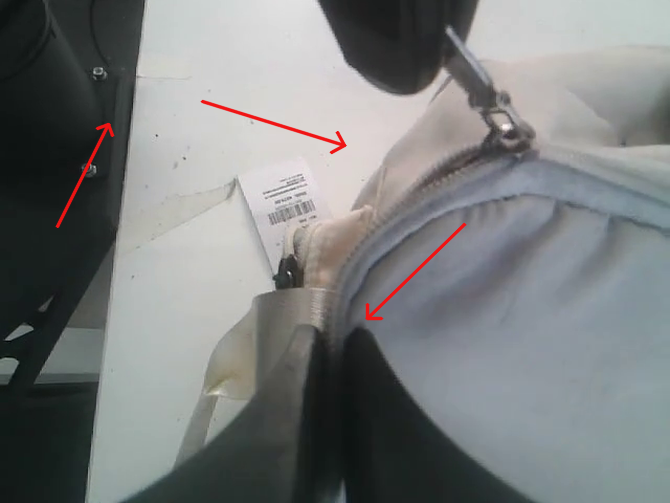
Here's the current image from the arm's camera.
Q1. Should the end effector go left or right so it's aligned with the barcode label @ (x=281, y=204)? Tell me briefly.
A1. Left, I think.

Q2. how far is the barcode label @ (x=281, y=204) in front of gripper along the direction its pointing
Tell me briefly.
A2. 214 mm ahead.

